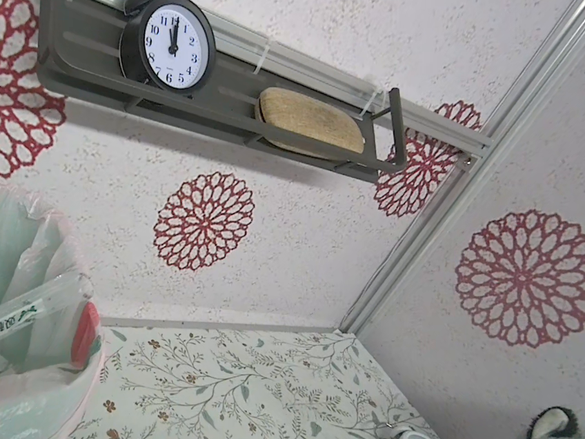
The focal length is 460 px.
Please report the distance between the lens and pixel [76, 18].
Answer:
Maybe 391mm.
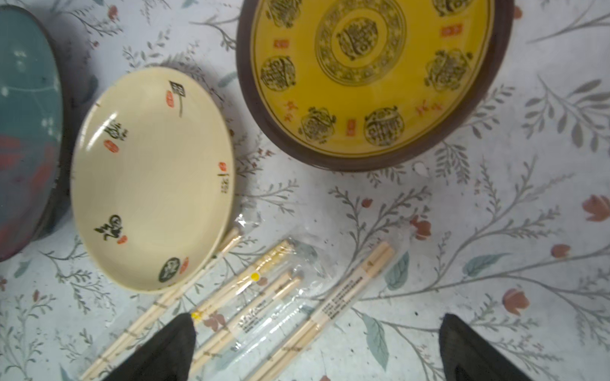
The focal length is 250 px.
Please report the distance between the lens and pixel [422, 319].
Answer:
Maybe 142mm.
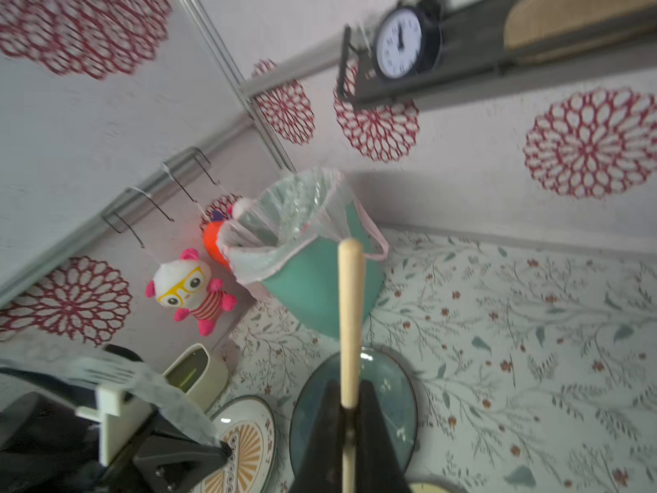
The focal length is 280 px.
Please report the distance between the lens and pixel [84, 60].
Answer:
Maybe 581mm.
